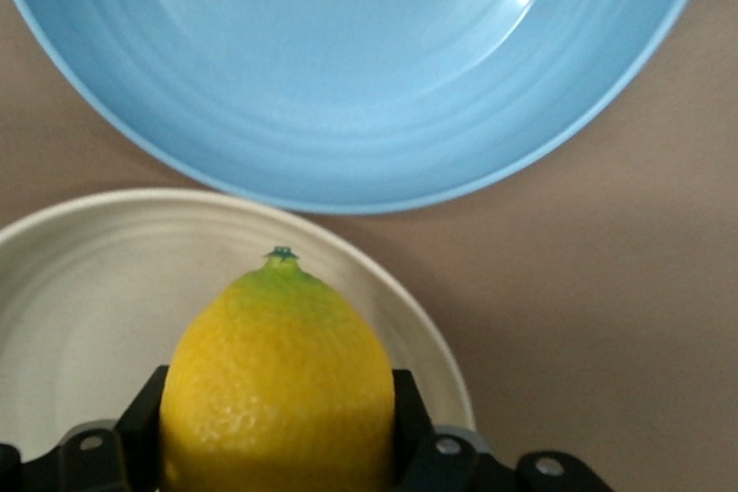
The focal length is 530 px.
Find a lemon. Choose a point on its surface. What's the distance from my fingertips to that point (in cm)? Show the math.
Where the fingertips would meet: pixel (284, 408), depth ≈ 16.4 cm
Lemon: pixel (278, 401), depth ≈ 11.0 cm
Forward = object depth − fingertip depth = 11.0 − 16.4 = -5.4 cm
Right of the fingertips ≈ 0.2 cm
Down from the fingertips ≈ -2.2 cm
Total distance = √(forward² + right² + down²) = √((-5.4)² + 0.2² + (-2.2)²) = 5.8 cm
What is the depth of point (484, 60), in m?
0.163
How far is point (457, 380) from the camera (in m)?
0.164
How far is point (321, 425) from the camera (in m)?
0.110
